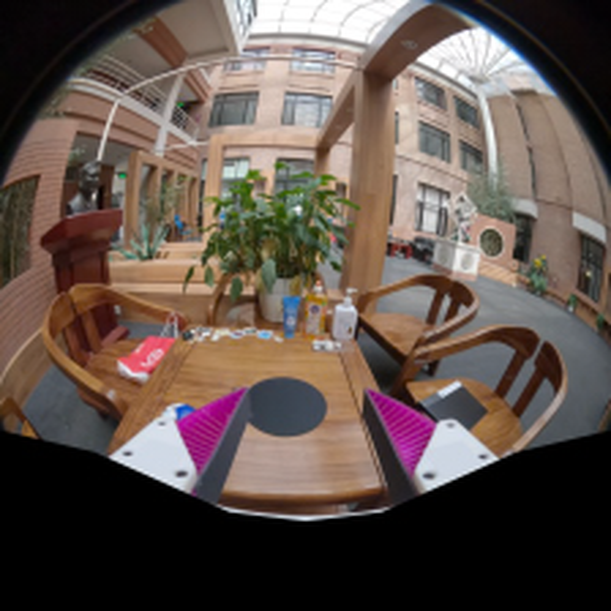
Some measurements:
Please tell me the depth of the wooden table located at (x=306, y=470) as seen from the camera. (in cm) 39
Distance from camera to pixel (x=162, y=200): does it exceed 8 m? no
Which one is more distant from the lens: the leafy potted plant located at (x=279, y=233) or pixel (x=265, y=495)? leafy potted plant located at (x=279, y=233)
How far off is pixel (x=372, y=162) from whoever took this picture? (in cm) 164
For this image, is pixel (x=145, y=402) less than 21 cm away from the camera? no
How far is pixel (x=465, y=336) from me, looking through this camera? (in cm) 91
